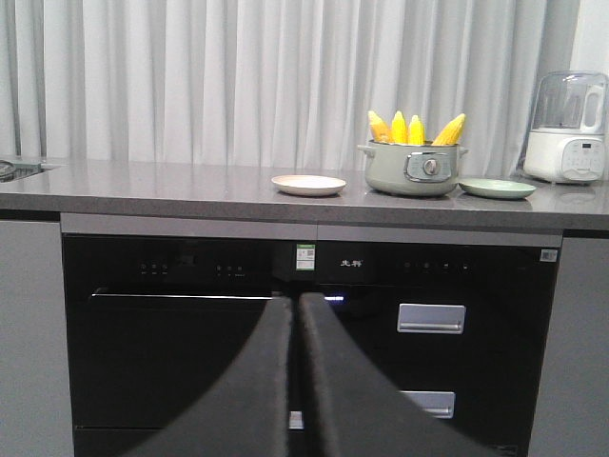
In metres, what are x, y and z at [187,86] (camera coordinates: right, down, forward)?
(-0.359, -0.411, 1.599)

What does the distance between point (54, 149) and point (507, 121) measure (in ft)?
5.16

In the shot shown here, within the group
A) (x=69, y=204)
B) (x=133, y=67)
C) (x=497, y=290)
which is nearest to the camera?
(x=69, y=204)

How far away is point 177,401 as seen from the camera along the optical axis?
1090 millimetres

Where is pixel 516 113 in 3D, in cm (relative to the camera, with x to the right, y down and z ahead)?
(77.8, -33.0, 167.1)

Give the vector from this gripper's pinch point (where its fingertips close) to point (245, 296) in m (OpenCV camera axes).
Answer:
(-0.115, 0.177, 0.981)

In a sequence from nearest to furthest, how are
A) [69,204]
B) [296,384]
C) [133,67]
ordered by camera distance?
1. [296,384]
2. [69,204]
3. [133,67]

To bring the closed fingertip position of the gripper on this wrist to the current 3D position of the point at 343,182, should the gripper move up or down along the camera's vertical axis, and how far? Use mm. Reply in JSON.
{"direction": "up", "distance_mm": 96}

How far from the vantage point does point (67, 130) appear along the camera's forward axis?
5.314ft

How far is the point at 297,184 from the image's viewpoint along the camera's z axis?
48.68 inches

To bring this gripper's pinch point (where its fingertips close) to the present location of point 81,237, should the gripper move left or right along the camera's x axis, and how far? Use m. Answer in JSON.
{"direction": "left", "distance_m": 0.458}

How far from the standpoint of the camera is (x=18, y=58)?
1.57 m

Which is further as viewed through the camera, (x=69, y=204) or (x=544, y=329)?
(x=544, y=329)

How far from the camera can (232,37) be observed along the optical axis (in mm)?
1564

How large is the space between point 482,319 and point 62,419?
3.343ft

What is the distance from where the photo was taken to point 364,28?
1595 mm

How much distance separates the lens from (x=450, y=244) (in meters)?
1.11

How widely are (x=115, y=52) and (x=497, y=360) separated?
146.9 centimetres

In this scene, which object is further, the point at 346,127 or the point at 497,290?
the point at 346,127

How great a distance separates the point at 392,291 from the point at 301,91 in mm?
814

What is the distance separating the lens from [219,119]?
1616mm

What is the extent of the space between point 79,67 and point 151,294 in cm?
95.3

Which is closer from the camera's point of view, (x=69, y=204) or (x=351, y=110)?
(x=69, y=204)

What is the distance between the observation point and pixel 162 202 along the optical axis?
1007 millimetres

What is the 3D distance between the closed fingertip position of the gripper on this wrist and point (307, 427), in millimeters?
27

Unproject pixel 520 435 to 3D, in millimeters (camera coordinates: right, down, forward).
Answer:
(587, 590, 1234)

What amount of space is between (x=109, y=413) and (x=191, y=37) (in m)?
1.14
